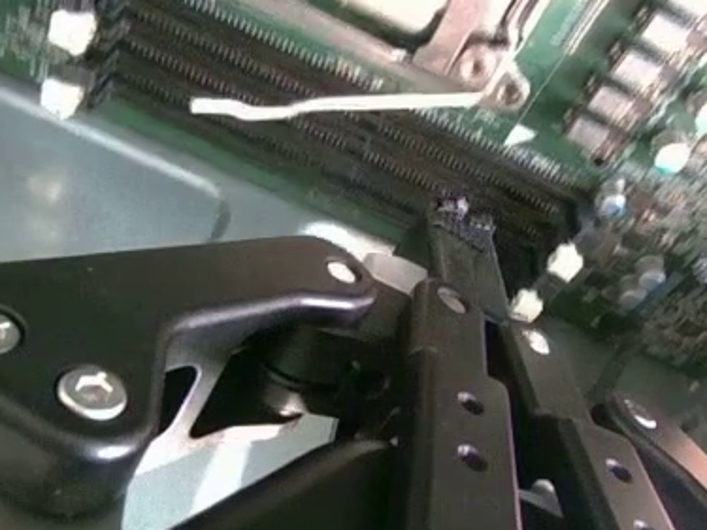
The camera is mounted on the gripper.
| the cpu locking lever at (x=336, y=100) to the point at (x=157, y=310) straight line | 12.8 cm |
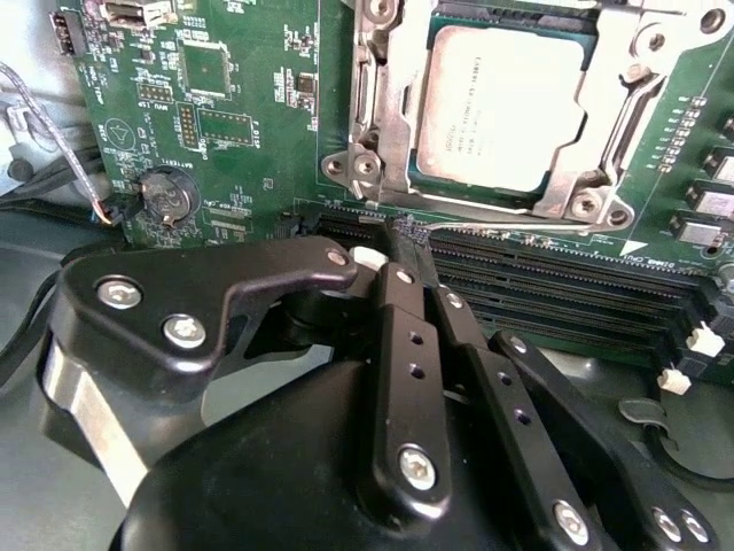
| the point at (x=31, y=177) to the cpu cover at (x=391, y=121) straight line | 18.6 cm |
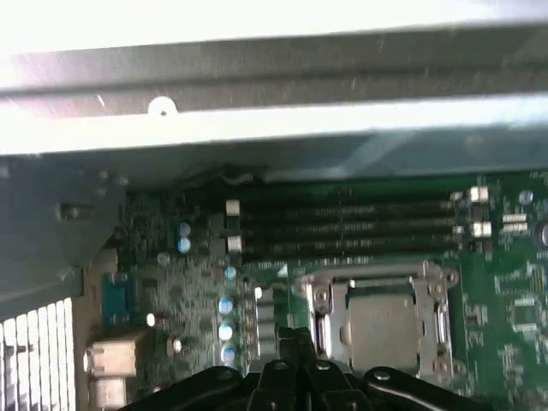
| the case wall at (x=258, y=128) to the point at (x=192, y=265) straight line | 16.1 cm |
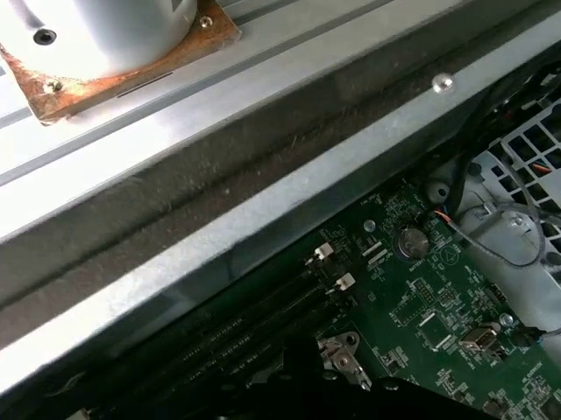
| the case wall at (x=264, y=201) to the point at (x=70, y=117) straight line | 24.1 cm |
